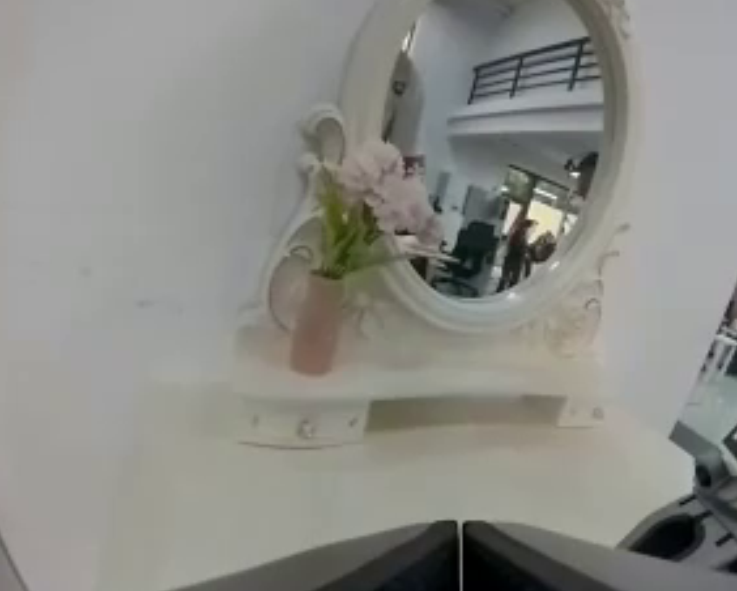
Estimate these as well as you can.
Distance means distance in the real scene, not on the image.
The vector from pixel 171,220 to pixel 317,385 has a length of 29 centimeters.
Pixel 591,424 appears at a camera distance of 66 centimeters.
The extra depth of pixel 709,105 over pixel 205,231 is 13 centimeters.
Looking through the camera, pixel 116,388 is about 56 centimeters away.
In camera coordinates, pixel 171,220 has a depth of 52 centimeters.
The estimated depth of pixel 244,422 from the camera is 48 centimeters.
